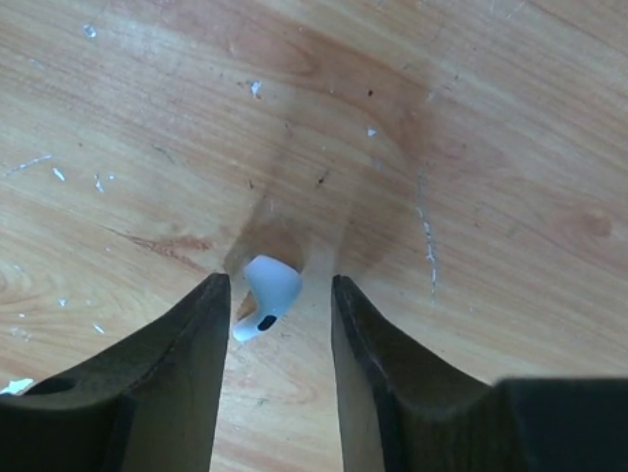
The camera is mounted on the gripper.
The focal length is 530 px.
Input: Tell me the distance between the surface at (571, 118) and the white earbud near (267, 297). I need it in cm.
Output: Around 9.1 centimeters, point to point.
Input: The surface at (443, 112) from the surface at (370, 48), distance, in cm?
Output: Estimated: 2.3 centimeters.
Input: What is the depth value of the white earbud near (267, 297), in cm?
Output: Maybe 15.4 centimeters.
